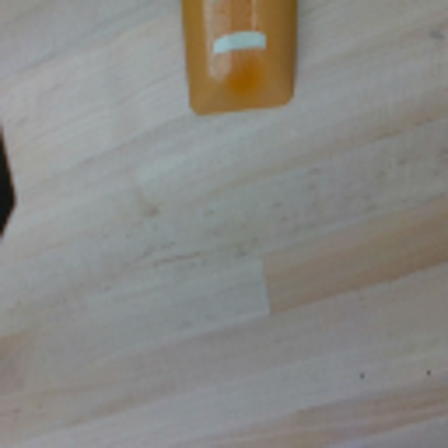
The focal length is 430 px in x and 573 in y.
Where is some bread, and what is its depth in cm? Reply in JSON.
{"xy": [243, 54], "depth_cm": 17.5}
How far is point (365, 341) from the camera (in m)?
0.283
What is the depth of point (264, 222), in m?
0.242
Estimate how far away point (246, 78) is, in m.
0.180
